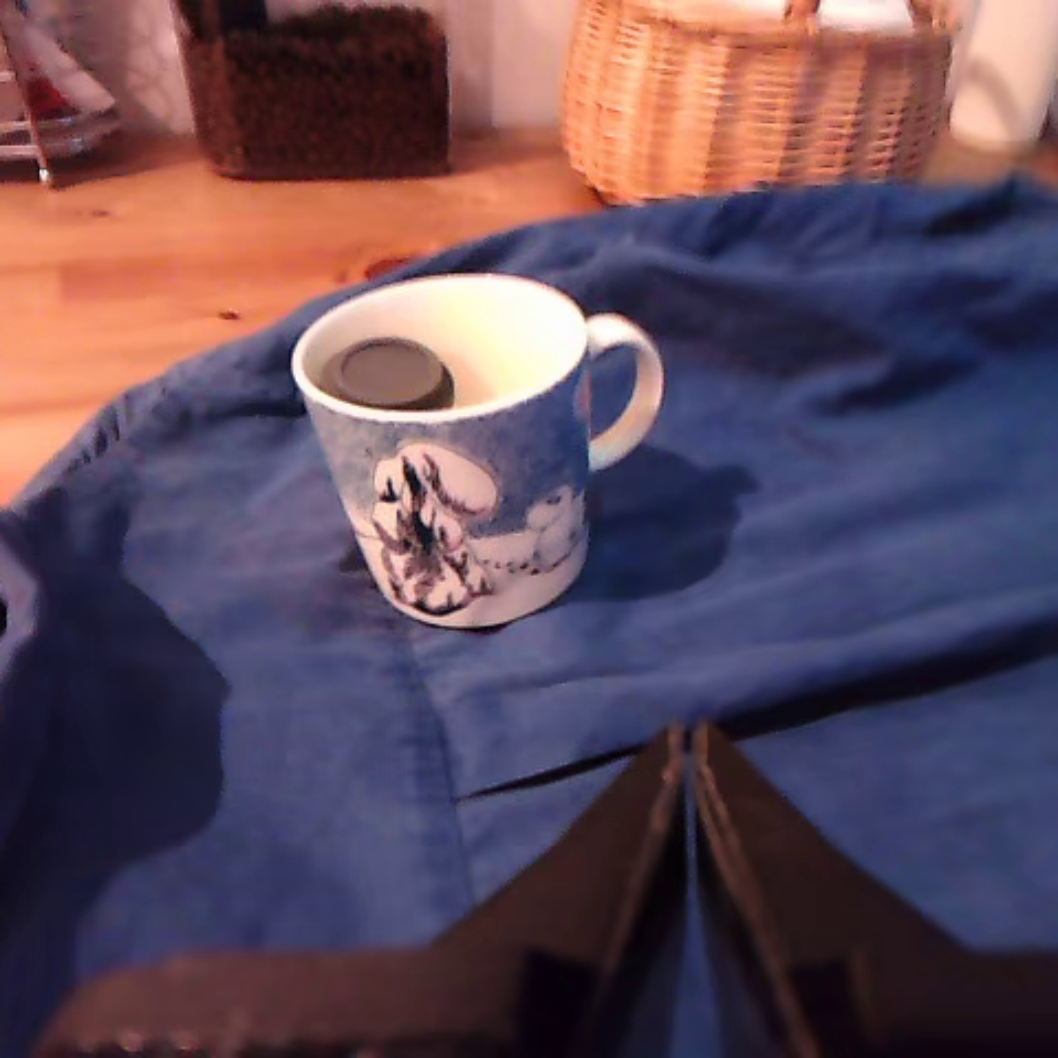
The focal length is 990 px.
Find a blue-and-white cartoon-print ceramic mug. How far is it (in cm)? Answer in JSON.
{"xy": [463, 452], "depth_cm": 26.2}
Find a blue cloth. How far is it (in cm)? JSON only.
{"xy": [990, 552], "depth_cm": 36.0}
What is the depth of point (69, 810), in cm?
23.6
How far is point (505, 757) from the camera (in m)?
0.27
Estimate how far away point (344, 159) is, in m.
0.60
